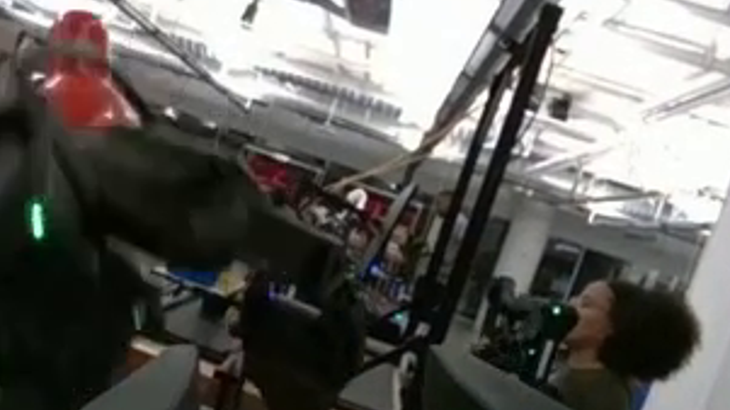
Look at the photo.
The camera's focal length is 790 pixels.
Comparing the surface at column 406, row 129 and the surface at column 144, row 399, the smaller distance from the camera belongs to the surface at column 144, row 399.
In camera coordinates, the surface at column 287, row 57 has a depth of 5.36 metres.
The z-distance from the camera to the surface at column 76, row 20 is 0.65 metres.
